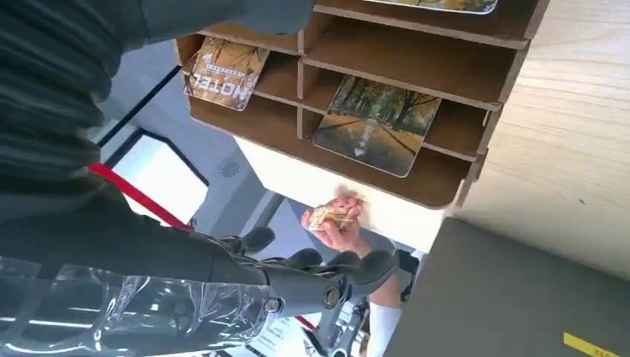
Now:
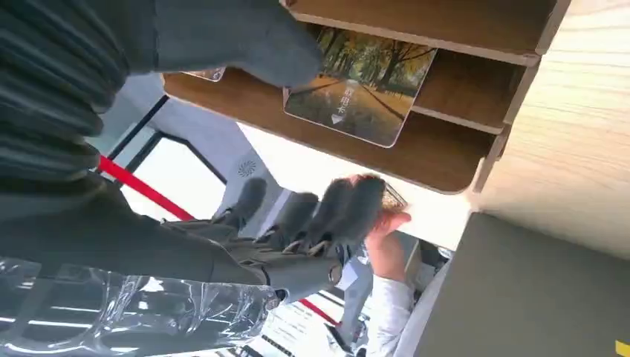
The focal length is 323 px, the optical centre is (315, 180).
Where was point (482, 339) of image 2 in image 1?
[449, 330]
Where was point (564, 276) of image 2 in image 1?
[522, 276]
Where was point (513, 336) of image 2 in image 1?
[476, 328]
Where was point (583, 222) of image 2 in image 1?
[539, 228]
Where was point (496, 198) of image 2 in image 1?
[467, 207]
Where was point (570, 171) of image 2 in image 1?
[527, 183]
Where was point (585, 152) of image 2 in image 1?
[539, 167]
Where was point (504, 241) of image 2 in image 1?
[471, 244]
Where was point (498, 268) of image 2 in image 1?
[465, 268]
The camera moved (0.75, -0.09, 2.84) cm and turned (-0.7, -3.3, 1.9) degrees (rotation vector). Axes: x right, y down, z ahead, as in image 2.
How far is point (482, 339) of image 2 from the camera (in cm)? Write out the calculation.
Same point in image 1: (449, 330)
Lens distortion: small
Corrected for the turn = (449, 330) rotated by (0.7, 3.3, -1.9) degrees = (476, 324)
Disparity in y = 324 - 339 = -15 px
Pixels from centre = 324 - 180 = 144 px
Depth = (focal length * move down - pixels from centre * move ahead) / disparity = (323 * (-0.09) - 144 * 2.84) / (-15) = (-29.07 - 408.96) / (-15) = -438.03 / (-15) = 29.2 cm
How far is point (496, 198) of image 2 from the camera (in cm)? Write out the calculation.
Same point in image 1: (467, 207)
Lens distortion: small
Corrected for the turn = (467, 207) rotated by (0.7, 3.3, -1.9) degrees = (491, 198)
Disparity in x = 491 - 496 = -5 px, too small to triangulate
Estimated depth ~ 36.8 cm
